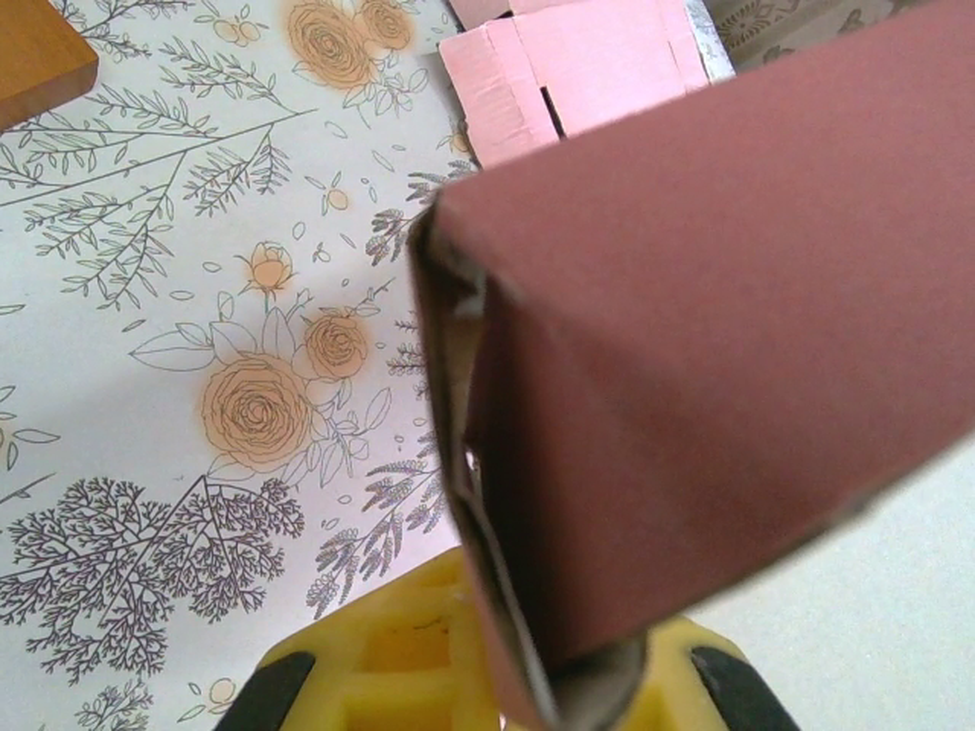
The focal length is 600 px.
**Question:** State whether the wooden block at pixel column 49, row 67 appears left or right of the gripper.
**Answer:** left

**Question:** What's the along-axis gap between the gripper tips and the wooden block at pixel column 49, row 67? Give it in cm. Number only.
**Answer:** 13

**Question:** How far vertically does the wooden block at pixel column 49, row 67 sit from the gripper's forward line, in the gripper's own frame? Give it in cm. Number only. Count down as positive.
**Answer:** -8

